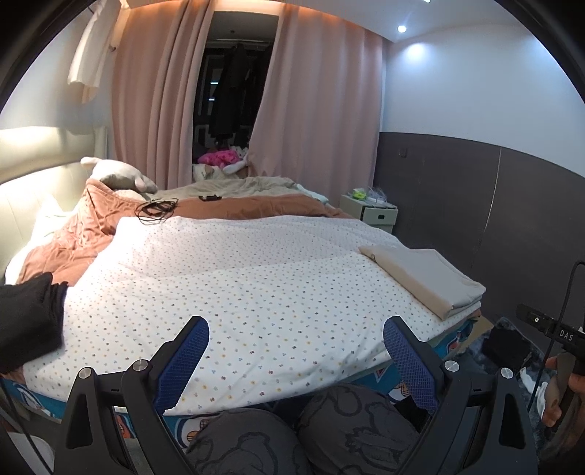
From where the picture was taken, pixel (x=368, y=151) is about 82.2 inches away.
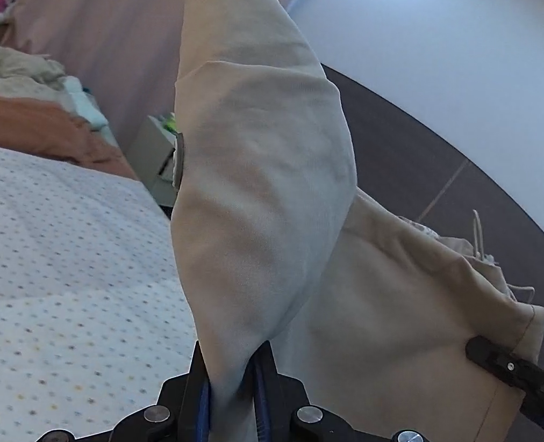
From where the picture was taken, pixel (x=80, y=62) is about 50.7 inches away.
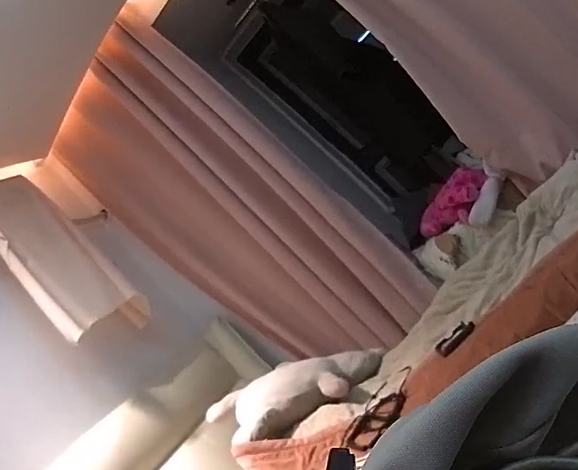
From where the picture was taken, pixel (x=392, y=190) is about 111.9 inches away.
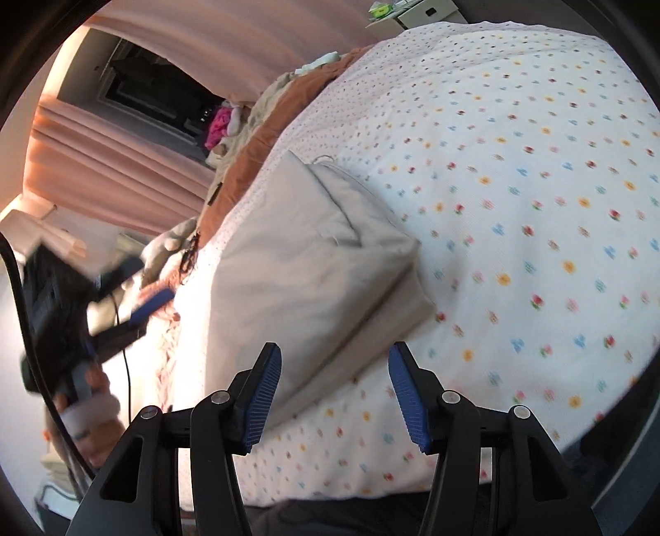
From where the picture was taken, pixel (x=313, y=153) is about 18.6 inches away.
